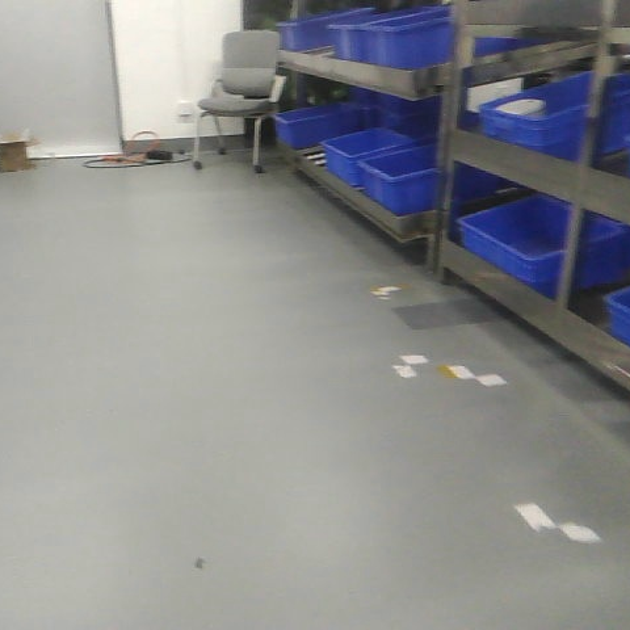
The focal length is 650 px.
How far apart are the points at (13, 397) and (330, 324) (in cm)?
104.1
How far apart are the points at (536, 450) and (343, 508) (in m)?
0.509
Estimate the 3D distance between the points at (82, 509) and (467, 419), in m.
0.997
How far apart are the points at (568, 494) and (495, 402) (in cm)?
36.9
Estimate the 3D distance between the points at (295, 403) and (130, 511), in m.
0.567
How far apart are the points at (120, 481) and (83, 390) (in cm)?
46.0
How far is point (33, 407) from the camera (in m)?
1.786
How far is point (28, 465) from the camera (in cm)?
154.4
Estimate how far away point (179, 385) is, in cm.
187.1
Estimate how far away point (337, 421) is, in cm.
166.7
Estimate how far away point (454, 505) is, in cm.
138.3
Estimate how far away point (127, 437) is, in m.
1.636
